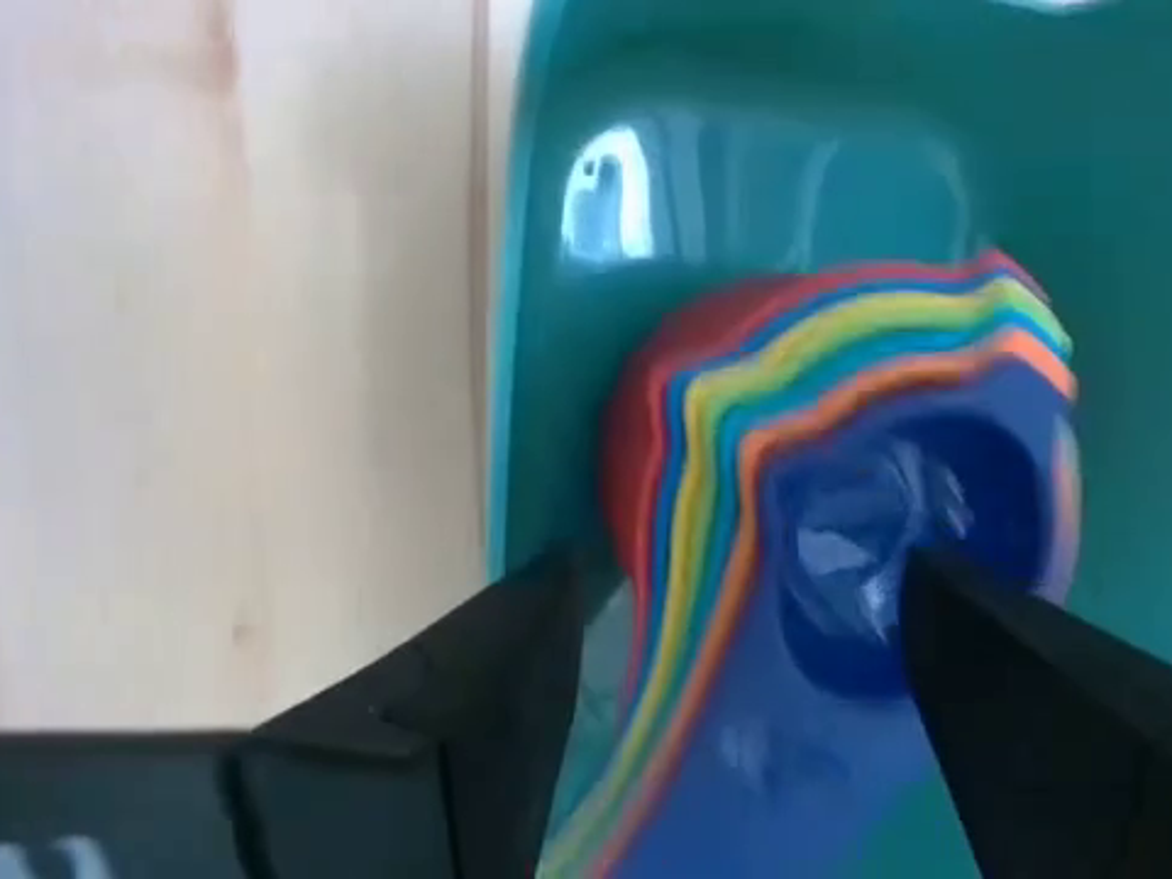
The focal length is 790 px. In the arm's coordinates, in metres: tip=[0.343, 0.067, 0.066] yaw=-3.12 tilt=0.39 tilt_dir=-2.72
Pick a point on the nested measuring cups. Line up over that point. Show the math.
Nested measuring cups: pixel (860, 465)
Where the gripper would land: (740, 568)
Gap right in the image ≈ 0.016 m
Gap up in the image ≈ 0.015 m
Image right, in the arm's axes = (cos(yaw), sin(yaw)) = (cos(-3.12), sin(-3.12)) = (-1.000, -0.022)
Image up, in the arm's axes = (-sin(yaw), cos(yaw)) = (0.022, -1.000)
Move = gap right × image right + gap up × image up = 0.016 × (-1.000, -0.022) + 0.015 × (0.022, -1.000) = (-0.016, -0.015) m
New position = tip + move = (0.343, 0.067) + (-0.016, -0.015) = (0.327, 0.052) m
Distance to move = √((-0.016)² + (-0.015)²) = 0.022 m
Already lined up (within 0.02 m)? 0.022 ≥ 0.02, so no
